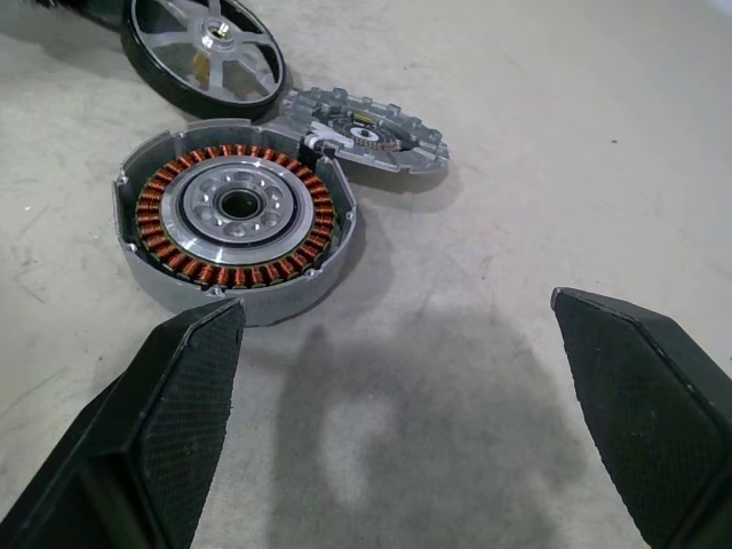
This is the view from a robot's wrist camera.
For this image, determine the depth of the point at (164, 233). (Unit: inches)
6.7
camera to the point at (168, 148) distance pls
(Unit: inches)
7.5
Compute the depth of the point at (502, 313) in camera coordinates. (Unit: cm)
20.7
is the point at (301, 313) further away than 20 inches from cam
No
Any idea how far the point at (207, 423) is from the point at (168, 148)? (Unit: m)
0.149
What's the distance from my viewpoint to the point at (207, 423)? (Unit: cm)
7.9
